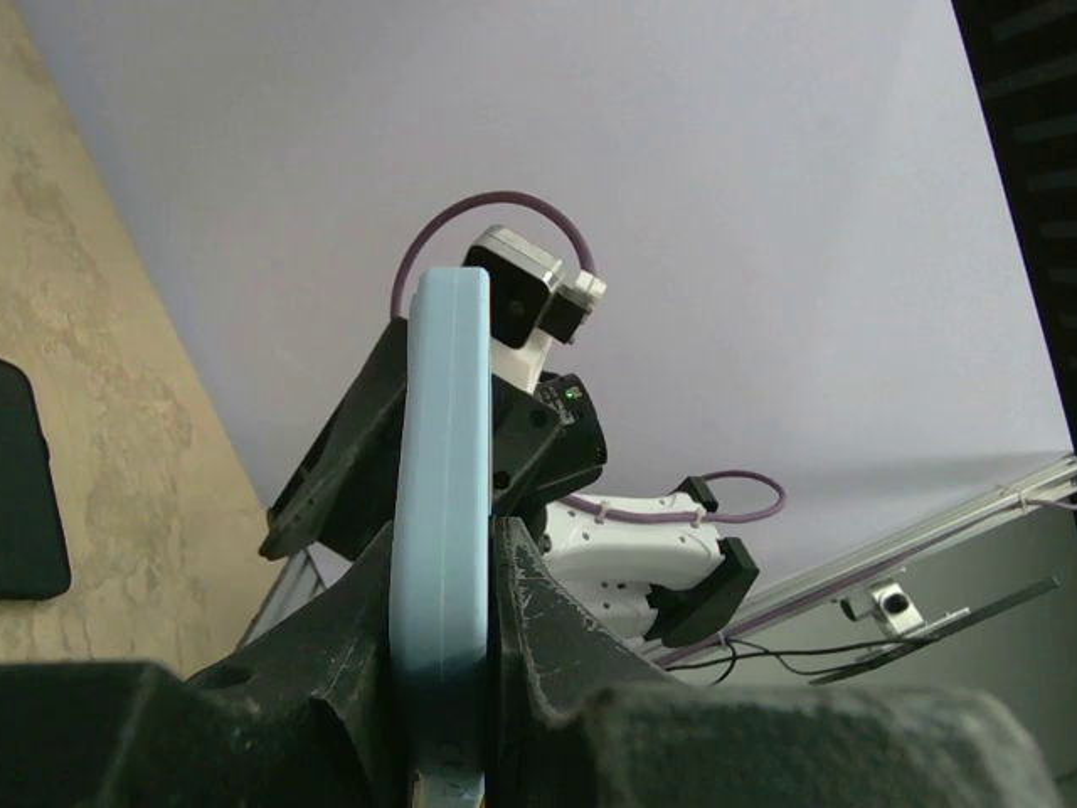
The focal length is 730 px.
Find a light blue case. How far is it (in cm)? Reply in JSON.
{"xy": [440, 601], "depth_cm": 8.7}
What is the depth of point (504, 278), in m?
0.317
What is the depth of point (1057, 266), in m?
2.294
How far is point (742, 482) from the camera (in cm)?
86.5
